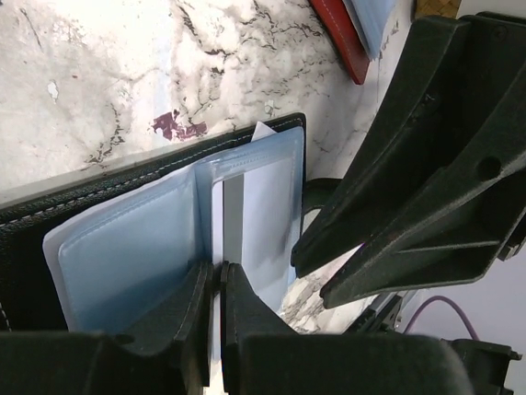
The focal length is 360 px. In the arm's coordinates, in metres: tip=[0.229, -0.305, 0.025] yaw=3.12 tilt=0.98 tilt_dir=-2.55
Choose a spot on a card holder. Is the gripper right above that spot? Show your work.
Card holder: pixel (2, 259)
Going straight down, the gripper lands at: (218, 271)
Error right in the image ≈ -0.072 m
Error up in the image ≈ 0.030 m
Image right, in the arm's axes = (cos(yaw), sin(yaw)) = (cos(3.12), sin(3.12)) = (-1.000, 0.022)
Image up, in the arm's axes = (-sin(yaw), cos(yaw)) = (-0.022, -1.000)
Move = error right * image right + error up * image up = -0.072 * (-1.000, 0.022) + 0.030 * (-0.022, -1.000) = (0.071, -0.032) m
Goal = tip + move = (0.229, -0.305) + (0.071, -0.032) = (0.300, -0.337) m
Distance to move = sqrt(0.071^2 + (-0.032)^2) = 0.078 m
Lined up (within 0.02 m)? 0.078 >= 0.02, so no
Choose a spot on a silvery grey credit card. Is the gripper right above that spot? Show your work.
Silvery grey credit card: pixel (264, 216)
Going straight down, the gripper lands at: (218, 271)
Error right in the image ≈ 0.033 m
Error up in the image ≈ 0.015 m
Image right, in the arm's axes = (cos(yaw), sin(yaw)) = (cos(3.12), sin(3.12)) = (-1.000, 0.022)
Image up, in the arm's axes = (-sin(yaw), cos(yaw)) = (-0.022, -1.000)
Move = error right * image right + error up * image up = 0.033 * (-1.000, 0.022) + 0.015 * (-0.022, -1.000) = (-0.033, -0.014) m
Goal = tip + move = (0.229, -0.305) + (-0.033, -0.014) = (0.196, -0.319) m
Distance to move = sqrt((-0.033)^2 + (-0.014)^2) = 0.036 m
Lined up (within 0.02 m)? 0.036 >= 0.02, so no
